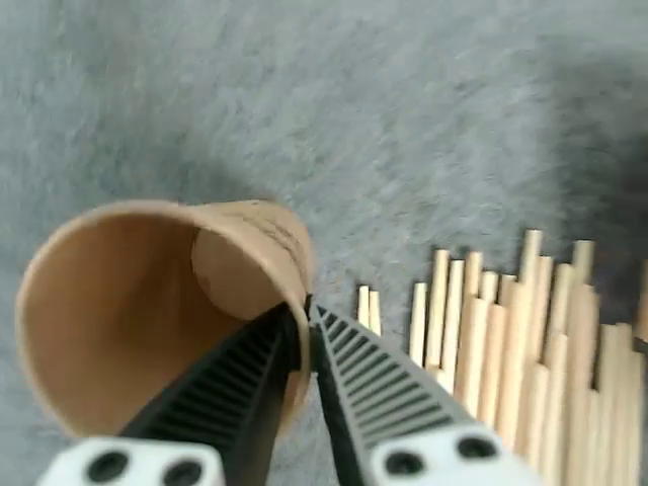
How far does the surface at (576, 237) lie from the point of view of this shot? Roughly 19.3 centimeters.
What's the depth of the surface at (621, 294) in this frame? The surface at (621, 294) sits about 18.8 centimeters away.
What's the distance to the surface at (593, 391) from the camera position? I'd estimate 18.3 centimeters.
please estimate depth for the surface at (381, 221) Maybe 20.7 centimeters.
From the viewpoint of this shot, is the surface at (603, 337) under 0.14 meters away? No
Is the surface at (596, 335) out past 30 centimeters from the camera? No
